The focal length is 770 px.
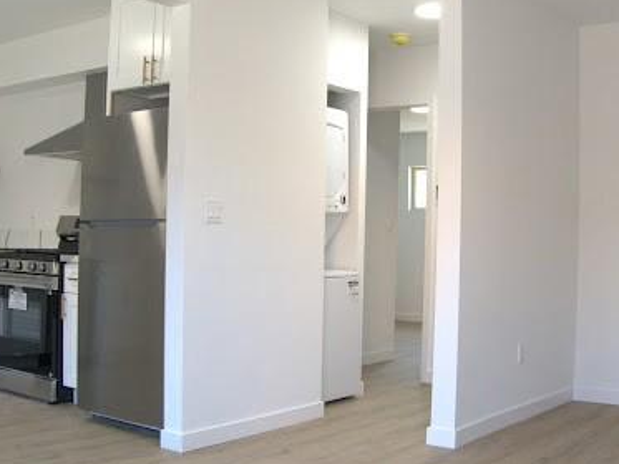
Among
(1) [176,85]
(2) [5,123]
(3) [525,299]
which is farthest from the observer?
(2) [5,123]

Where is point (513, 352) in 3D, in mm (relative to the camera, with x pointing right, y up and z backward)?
(1160, -684, -4402)

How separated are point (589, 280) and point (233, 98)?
2.76 m

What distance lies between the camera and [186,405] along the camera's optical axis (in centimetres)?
371

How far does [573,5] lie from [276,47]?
6.27 feet

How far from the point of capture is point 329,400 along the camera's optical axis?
4.84 m

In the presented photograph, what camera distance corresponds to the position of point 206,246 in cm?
381

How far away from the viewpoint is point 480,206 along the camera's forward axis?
407 centimetres

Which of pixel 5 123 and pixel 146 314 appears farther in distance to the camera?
pixel 5 123

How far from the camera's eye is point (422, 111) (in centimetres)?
802

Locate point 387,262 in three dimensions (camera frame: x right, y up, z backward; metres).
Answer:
(0.69, -0.27, -6.89)

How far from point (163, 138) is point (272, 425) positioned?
1.63 metres

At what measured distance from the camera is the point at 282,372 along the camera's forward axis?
4.24 m

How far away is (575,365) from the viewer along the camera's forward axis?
5.18 metres

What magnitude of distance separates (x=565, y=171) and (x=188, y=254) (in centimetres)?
264

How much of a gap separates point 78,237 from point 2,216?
2252 mm

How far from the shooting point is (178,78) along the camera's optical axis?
375 cm

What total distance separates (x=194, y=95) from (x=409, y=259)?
709cm

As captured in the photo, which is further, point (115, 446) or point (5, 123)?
point (5, 123)

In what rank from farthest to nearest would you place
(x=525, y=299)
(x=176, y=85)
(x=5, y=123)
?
(x=5, y=123)
(x=525, y=299)
(x=176, y=85)

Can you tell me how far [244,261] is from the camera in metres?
4.01

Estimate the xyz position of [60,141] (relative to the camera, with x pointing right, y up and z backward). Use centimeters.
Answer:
(-168, 61, -521)
